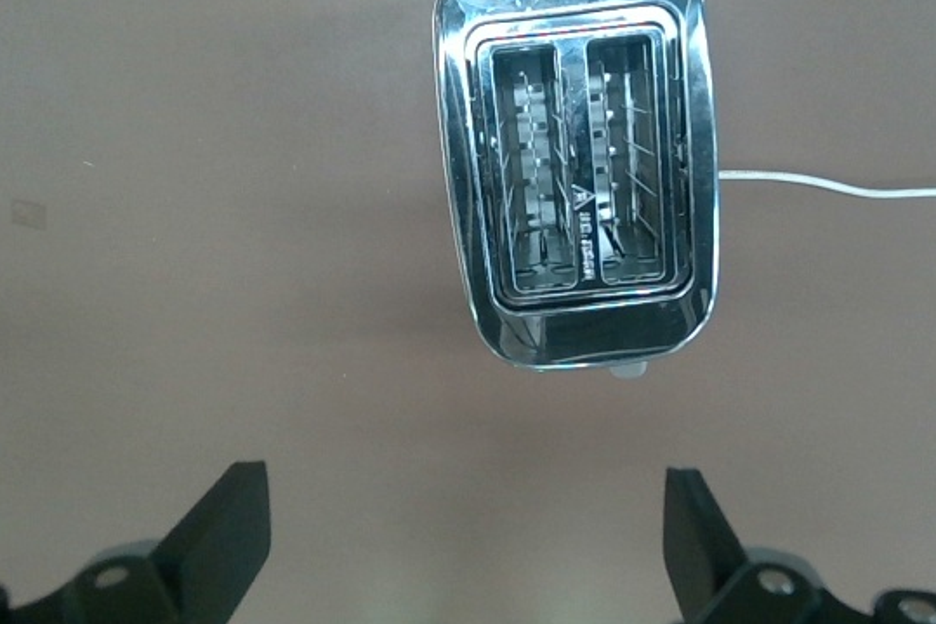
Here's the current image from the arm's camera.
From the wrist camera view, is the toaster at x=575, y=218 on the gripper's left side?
no

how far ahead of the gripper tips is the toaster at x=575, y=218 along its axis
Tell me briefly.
About 0.230 m, forward only.

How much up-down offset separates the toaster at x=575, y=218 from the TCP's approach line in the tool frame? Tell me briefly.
Approximately 0.044 m up.

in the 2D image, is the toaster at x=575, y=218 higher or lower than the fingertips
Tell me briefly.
In the 2D image, the toaster at x=575, y=218 appears higher than the fingertips.

